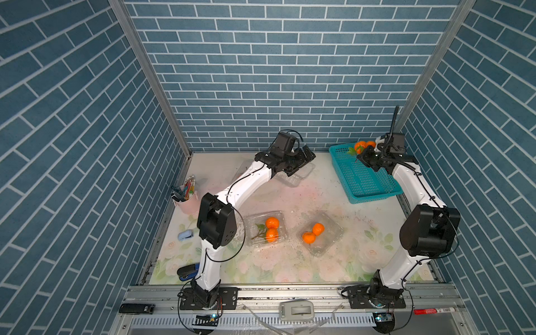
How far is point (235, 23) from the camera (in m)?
0.765
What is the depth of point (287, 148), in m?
0.696
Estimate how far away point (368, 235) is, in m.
0.916
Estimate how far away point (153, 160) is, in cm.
92.9
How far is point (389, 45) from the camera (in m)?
0.821
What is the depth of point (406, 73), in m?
0.915
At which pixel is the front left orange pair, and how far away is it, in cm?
(269, 231), 87.2 cm
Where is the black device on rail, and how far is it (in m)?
(134, 309), 0.698 m
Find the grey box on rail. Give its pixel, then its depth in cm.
(291, 310), 70.6 cm
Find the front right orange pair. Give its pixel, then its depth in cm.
(318, 229), 88.2 cm
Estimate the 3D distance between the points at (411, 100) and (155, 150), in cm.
123.5
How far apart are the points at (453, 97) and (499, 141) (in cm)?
25.8
